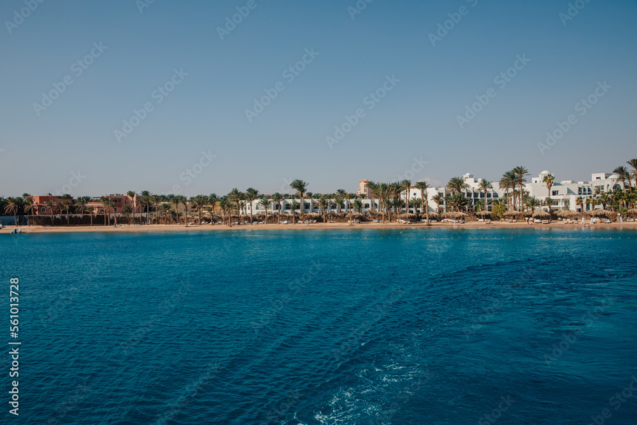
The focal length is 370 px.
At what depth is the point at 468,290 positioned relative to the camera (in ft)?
103

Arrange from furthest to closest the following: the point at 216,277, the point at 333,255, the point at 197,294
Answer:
the point at 333,255 → the point at 216,277 → the point at 197,294

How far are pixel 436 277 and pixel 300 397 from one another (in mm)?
25740

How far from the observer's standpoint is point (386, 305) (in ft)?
87.6

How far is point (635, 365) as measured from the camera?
1648 cm

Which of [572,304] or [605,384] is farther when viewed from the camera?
[572,304]

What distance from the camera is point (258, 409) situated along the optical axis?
531 inches

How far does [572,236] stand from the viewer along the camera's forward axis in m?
74.6

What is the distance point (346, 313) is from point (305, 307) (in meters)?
3.36

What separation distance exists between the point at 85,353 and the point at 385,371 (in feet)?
48.9

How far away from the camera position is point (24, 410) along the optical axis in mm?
13500

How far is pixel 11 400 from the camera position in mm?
14078

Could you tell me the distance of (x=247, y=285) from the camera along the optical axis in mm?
34438

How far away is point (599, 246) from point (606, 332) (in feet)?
150

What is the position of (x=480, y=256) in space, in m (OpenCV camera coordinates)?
(22.30, 6.05, 50.72)

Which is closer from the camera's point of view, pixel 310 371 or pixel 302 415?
pixel 302 415

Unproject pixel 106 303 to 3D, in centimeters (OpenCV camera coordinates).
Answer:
(-1633, 702, 2842)

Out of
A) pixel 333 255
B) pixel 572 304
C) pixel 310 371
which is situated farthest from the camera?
pixel 333 255

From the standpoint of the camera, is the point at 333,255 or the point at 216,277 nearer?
the point at 216,277

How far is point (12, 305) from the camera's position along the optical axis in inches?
1094

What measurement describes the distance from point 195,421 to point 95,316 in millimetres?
16248

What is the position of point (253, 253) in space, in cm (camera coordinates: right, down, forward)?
(-1028, 652, 5806)

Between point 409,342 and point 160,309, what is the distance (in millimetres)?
17540
